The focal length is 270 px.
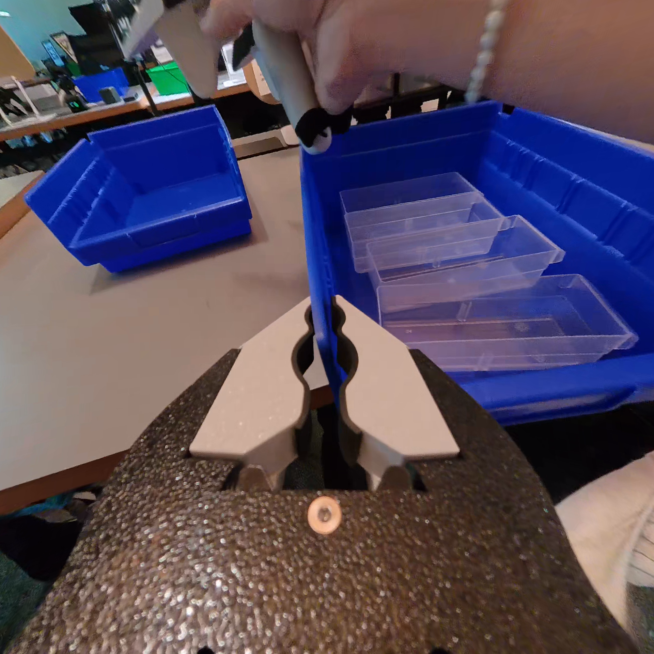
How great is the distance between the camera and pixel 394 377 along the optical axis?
0.280 feet

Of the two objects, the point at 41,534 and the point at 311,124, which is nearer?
the point at 311,124

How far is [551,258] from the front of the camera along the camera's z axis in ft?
0.71

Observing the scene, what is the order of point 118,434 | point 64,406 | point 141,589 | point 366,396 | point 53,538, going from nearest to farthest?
point 141,589
point 366,396
point 118,434
point 64,406
point 53,538

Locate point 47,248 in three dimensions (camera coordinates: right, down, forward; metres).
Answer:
(-0.433, -0.122, 0.426)

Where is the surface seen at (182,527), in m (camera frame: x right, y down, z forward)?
(-0.026, 0.035, 0.048)

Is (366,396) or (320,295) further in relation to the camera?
(320,295)

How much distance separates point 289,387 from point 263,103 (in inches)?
81.69

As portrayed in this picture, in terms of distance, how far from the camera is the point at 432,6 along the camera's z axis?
0.13 m

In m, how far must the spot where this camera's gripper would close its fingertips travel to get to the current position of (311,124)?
0.14

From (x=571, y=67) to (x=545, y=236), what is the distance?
0.14 metres

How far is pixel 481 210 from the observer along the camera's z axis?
0.894 ft

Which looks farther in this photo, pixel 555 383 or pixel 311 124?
pixel 311 124

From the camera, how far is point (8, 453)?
204 mm

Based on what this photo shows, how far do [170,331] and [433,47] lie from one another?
0.940 feet

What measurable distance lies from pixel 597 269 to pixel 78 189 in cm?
55.3

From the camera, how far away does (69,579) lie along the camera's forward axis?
0.148ft

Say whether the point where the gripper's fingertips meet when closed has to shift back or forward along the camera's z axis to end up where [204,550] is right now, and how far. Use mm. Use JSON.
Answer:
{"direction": "back", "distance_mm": 107}

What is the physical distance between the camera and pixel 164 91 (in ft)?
4.87

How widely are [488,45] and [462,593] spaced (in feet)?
0.68

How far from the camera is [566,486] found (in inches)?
7.20

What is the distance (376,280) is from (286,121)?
213.1cm

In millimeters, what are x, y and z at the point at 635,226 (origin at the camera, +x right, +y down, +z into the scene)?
(200, -65, 177)

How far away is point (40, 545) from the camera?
0.36 metres

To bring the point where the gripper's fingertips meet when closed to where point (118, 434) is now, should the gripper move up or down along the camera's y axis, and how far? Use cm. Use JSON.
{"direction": "down", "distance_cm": 9.4}

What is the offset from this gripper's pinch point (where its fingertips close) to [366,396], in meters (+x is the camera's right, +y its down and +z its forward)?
(0.011, 0.034, -0.074)

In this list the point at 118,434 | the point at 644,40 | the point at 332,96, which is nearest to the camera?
the point at 644,40
